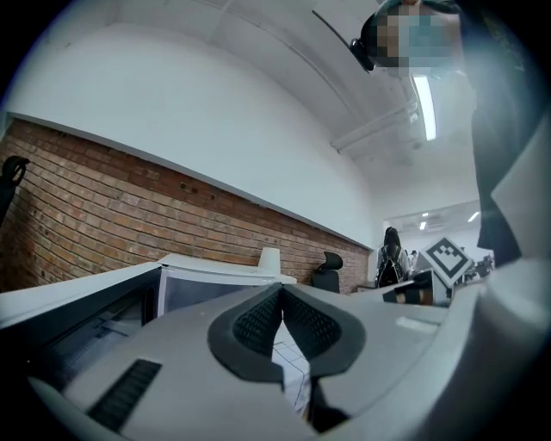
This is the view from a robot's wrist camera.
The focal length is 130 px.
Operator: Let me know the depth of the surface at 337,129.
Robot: 184.8 cm
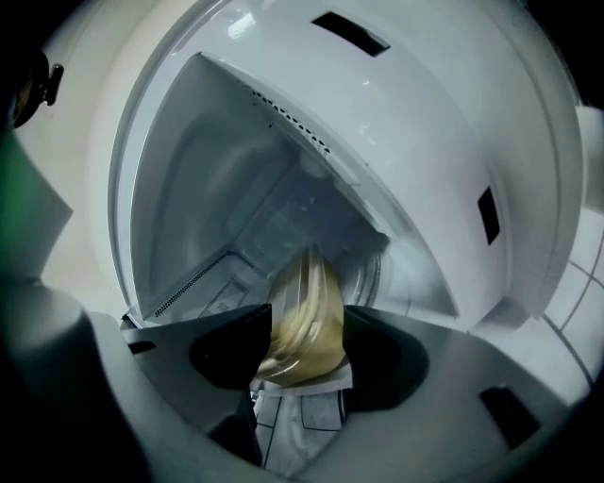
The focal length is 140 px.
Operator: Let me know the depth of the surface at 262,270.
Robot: 37.1 cm
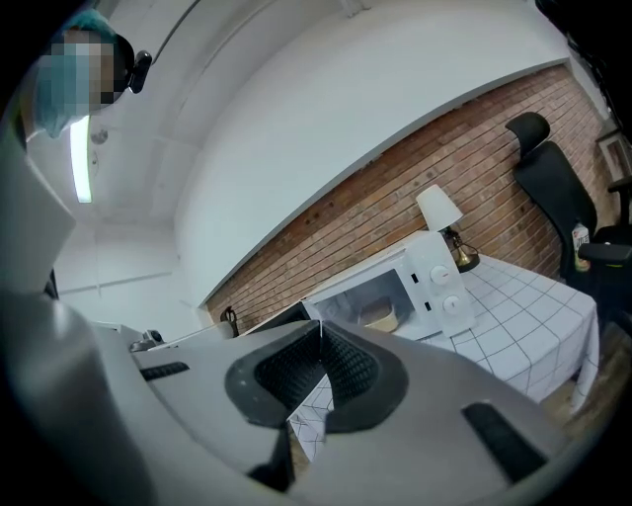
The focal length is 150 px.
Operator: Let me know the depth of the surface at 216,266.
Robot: 137.5 cm
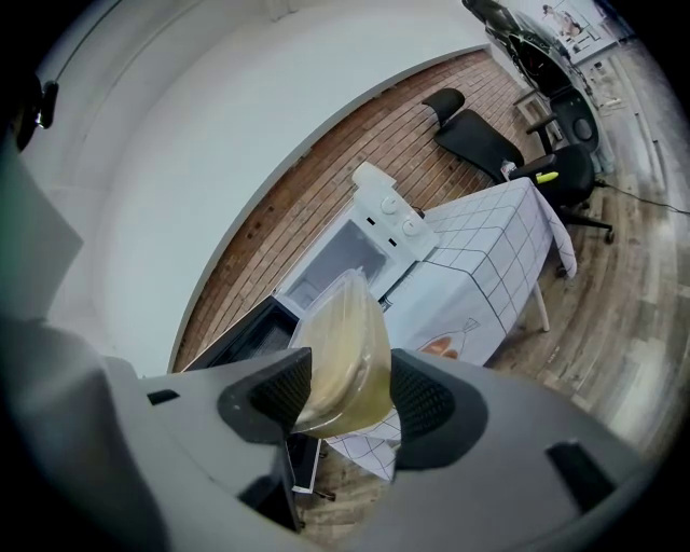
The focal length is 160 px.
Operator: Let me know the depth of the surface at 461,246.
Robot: 32.3 cm
